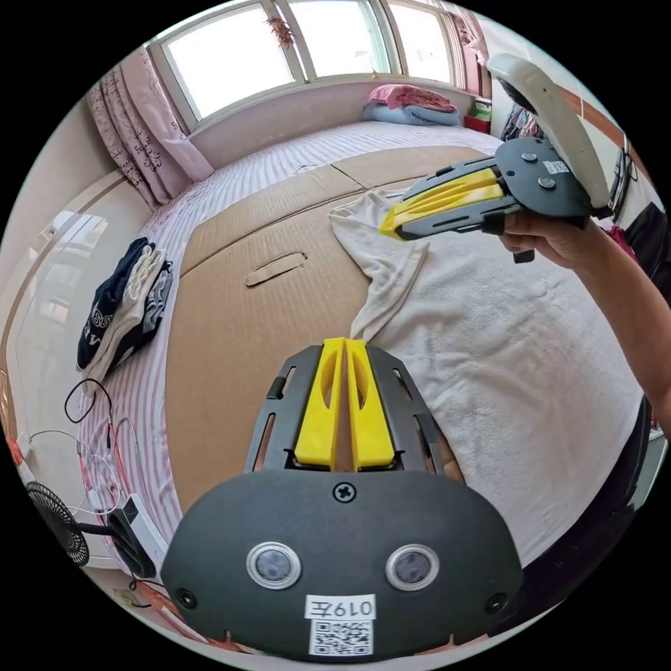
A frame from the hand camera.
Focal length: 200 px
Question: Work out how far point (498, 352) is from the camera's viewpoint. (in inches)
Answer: 8.4in

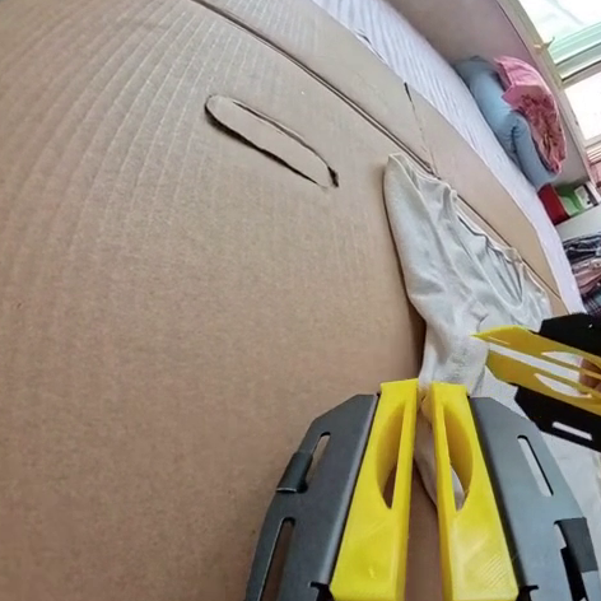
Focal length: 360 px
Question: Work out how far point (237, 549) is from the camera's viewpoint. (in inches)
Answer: 5.1in

